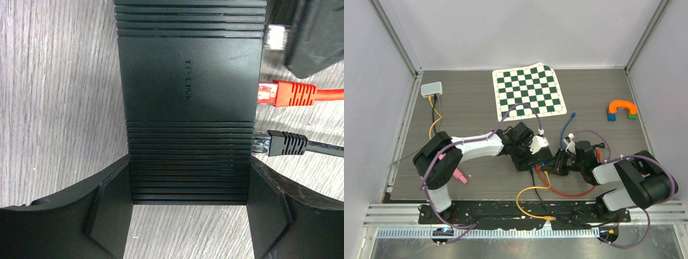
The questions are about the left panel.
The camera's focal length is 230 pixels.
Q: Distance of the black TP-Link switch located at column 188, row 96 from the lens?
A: About 111 mm.
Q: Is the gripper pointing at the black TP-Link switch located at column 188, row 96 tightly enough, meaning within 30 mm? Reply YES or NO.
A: NO
